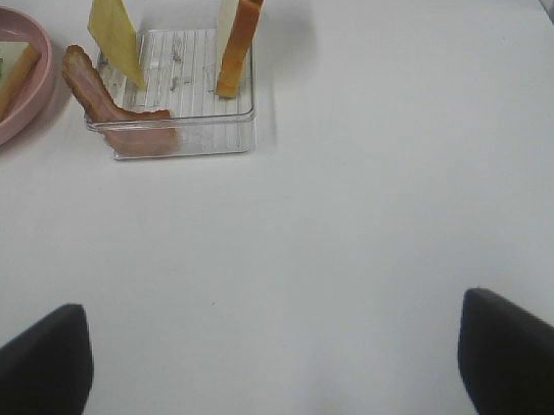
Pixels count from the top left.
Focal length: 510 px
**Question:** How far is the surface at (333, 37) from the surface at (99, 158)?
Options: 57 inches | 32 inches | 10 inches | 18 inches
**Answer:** 10 inches

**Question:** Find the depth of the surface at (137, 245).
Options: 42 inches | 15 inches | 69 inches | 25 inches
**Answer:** 15 inches

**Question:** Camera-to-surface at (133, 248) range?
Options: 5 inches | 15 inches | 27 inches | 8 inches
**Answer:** 15 inches

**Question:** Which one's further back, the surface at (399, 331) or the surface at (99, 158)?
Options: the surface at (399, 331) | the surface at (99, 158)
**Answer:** the surface at (99, 158)

